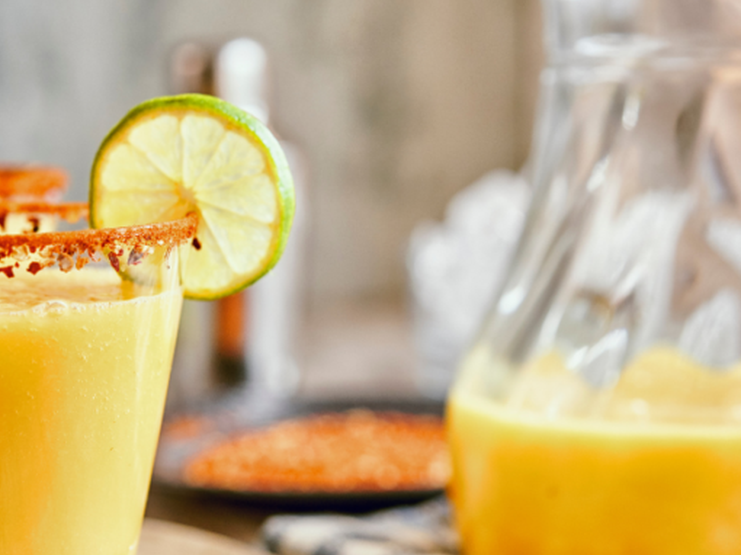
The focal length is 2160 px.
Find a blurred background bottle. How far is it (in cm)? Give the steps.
Position in the image: (268, 304)
Opposite edges: (237, 39), (246, 394)
Size in pixels = √((246 − 237)² + (394 − 39)²) = 355 px
Actual size ≈ 15.4 cm
Distance = focal length × actual size / size in pixels = 2160 × 15.4 / 355 = 93.7 cm
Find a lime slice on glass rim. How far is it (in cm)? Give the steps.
Position in the image: (199, 183)
Opposite edges: (116, 125), (284, 250)
Size in pixels = √((284 − 116)² + (250 − 125)²) = 209 px
Actual size ≈ 4.3 cm
Distance = focal length × actual size / size in pixels = 2160 × 4.3 / 209 = 44.4 cm
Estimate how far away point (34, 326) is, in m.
0.426
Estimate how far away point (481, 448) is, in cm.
51.4
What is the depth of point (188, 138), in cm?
44.6
